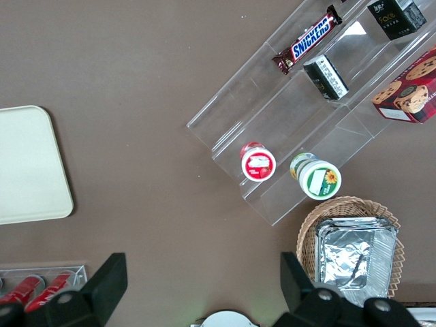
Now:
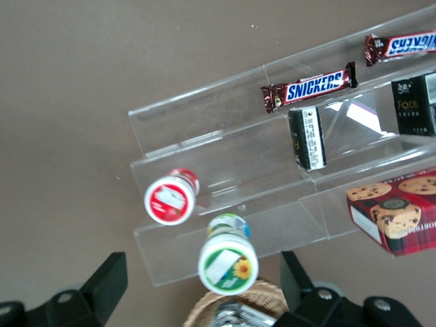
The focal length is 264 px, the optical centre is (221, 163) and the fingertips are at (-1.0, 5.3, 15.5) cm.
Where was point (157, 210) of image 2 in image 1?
[254, 174]
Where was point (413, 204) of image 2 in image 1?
[419, 85]
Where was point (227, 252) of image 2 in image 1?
[317, 172]
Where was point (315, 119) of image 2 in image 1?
[327, 63]
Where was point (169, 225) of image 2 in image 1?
[265, 179]
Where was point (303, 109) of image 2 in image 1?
[315, 60]
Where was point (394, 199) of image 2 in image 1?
[406, 88]
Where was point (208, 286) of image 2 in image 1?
[315, 197]
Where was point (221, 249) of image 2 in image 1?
[312, 172]
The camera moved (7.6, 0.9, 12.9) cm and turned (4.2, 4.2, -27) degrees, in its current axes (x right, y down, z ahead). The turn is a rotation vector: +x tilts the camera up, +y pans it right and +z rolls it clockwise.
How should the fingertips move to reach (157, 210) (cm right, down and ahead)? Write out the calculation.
Same point in image 1: (254, 174)
Lens distortion: small
Without the rotation = (254, 174) rotated by (-4.2, -4.2, 27) degrees = (222, 202)
Shift in x = 222 - 157 = 65 px
Pixels from centre = 222 - 221 = 1 px
Depth = (focal length * move right - pixels from centre * move ahead) / shift = (264 * 7.6 - 1 * 12.9) / 65 = (2006.4 - 12.9) / 65 = 1993.5 / 65 = 30.7 cm
Right of the camera = (x - centre x) * depth / focal length = (157 - 221) * 30.7 / 264 = -7.4 cm
Down from the camera = (y - centre y) * depth / focal length = (210 - 163) * 30.7 / 264 = 5.5 cm
Offset = (right, down, depth) - fingertips = (-7.4, 5.5, 30.7) - (-1.0, 5.3, 15.5) = (-6.4, 0.2, 15.2) cm
If I closed now, would that point be between the fingertips? no
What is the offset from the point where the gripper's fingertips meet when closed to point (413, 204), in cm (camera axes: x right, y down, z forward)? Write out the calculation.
Same point in image 1: (419, 85)
Lens distortion: small, but the parallax is too slight for a reliable depth
Estimated depth: about 23.5 cm
Right of the camera: about 17.4 cm
Down from the camera: about 3.7 cm
Offset = (right, down, depth) - fingertips = (17.4, 3.7, 23.5) - (-1.0, 5.3, 15.5) = (18.4, -1.6, 8.0) cm
If I closed now, would that point be between the fingertips? no
